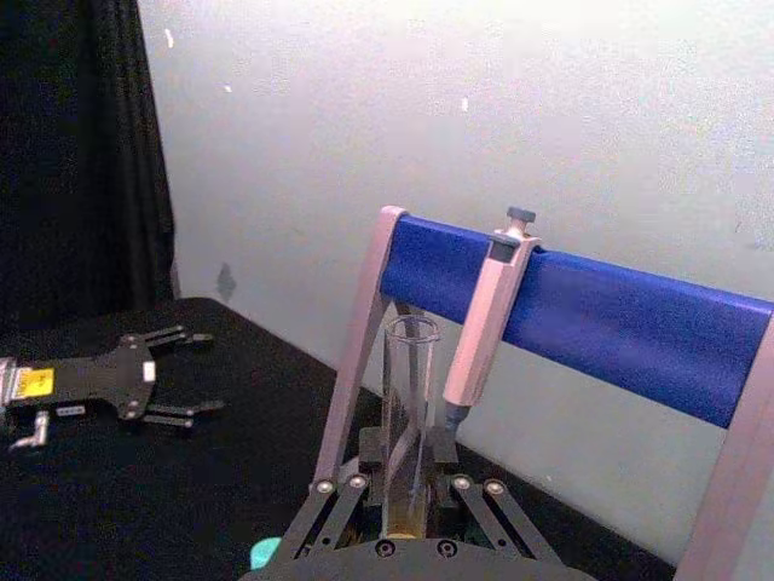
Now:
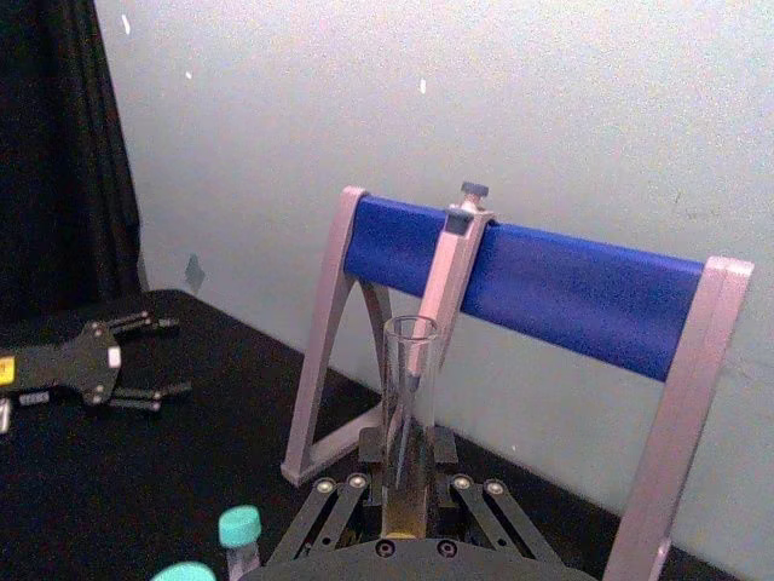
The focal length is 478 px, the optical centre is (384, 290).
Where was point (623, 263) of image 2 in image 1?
[681, 299]
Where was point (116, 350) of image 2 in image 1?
[151, 364]
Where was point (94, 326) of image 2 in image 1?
[131, 339]
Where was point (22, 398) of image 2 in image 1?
[59, 410]
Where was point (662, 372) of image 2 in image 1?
[723, 417]
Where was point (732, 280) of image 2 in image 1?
out of view
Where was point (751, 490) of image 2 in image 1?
out of view
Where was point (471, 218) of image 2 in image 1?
[517, 245]
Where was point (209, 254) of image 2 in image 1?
[242, 265]
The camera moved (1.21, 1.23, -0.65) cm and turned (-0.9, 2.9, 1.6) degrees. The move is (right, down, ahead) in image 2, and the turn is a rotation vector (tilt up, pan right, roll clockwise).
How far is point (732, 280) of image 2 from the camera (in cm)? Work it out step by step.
Same point in image 1: out of view, so can't triangulate
Estimated depth: about 23.9 cm
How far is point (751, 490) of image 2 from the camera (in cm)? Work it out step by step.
Same point in image 1: out of view, so can't triangulate
Estimated depth: about 36.2 cm
